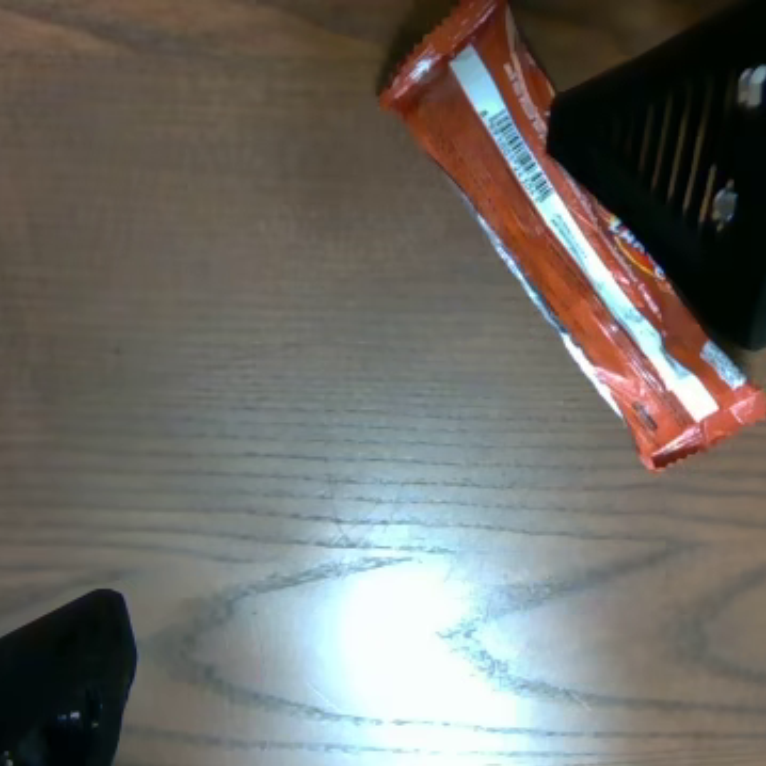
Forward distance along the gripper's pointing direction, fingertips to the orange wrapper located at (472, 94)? Approx. 6.7 inches.
